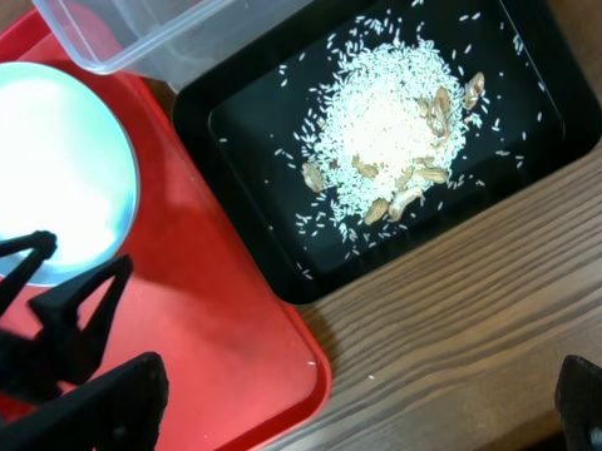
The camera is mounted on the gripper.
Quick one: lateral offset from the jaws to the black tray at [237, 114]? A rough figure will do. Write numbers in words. one hundred three millimetres to the left
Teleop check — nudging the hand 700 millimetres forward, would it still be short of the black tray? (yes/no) no
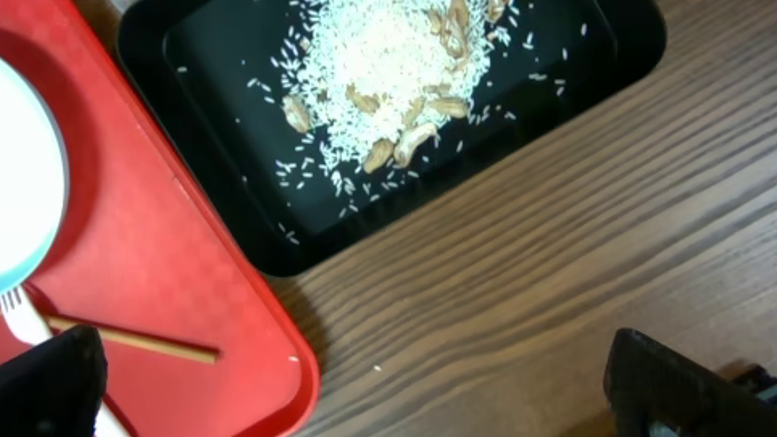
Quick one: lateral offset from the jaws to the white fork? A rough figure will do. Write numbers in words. two hundred thirty-four millimetres to the left
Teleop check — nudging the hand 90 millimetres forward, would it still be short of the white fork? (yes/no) yes
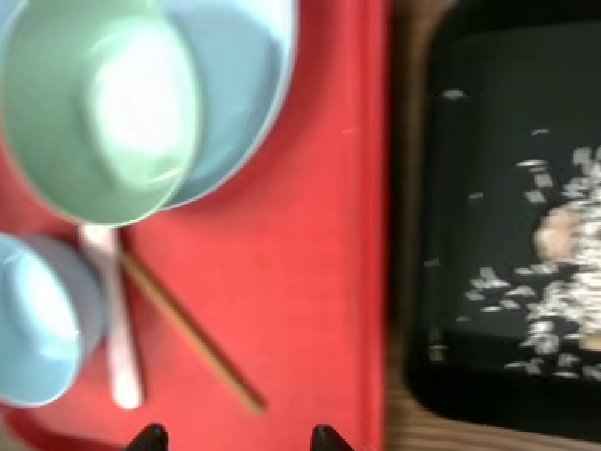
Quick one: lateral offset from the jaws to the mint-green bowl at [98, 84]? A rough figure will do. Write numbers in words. eighty-four millimetres to the left
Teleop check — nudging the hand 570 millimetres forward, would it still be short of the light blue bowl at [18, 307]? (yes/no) no
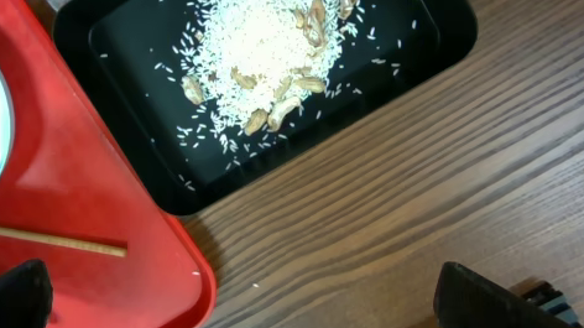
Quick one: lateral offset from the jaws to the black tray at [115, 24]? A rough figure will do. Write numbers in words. one hundred eight millimetres to the left
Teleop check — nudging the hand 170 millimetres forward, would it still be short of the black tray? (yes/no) yes
